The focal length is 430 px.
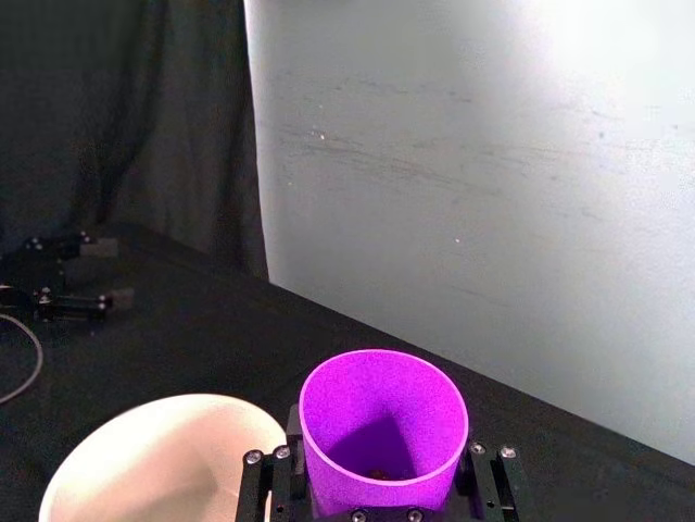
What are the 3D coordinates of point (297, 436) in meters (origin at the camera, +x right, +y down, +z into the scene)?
(-0.017, 0.059, 0.143)

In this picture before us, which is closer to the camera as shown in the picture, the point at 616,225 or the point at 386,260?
the point at 616,225

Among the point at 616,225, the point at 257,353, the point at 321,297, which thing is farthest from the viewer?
the point at 321,297

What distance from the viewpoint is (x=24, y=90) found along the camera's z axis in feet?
2.36

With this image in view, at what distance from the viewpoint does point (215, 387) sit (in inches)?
17.00

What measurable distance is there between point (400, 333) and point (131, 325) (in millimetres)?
533

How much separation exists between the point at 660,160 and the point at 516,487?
59.9cm

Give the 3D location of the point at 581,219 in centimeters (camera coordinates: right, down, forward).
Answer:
(34.9, -6.3, 63.1)

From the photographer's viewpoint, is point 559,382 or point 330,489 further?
point 559,382

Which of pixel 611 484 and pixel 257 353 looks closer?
pixel 611 484

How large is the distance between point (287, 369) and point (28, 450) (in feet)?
0.76

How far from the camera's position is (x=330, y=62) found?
0.81 metres

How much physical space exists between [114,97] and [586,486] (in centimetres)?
93.1

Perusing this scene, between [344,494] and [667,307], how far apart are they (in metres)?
0.66

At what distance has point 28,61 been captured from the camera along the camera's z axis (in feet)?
2.33

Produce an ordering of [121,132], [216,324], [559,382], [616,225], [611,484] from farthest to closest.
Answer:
[121,132]
[559,382]
[616,225]
[216,324]
[611,484]

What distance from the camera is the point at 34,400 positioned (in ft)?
1.30

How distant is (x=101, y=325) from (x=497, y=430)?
45.6 centimetres

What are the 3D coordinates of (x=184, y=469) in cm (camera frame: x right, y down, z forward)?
(-11.7, 15.0, 30.7)

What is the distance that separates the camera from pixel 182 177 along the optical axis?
90.8cm

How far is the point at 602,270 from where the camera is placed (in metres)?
0.63

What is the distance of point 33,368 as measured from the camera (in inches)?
17.26

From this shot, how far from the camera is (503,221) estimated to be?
699mm
